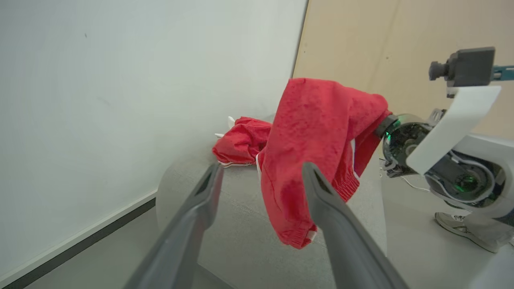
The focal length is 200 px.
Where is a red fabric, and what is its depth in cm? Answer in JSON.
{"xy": [331, 114], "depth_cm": 20.6}
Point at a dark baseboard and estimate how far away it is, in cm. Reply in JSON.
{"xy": [123, 220], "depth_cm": 68.7}
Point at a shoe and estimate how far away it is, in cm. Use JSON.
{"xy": [448, 221], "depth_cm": 86.3}
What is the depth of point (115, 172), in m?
0.609
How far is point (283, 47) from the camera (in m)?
1.374
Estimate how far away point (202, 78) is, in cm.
79.8
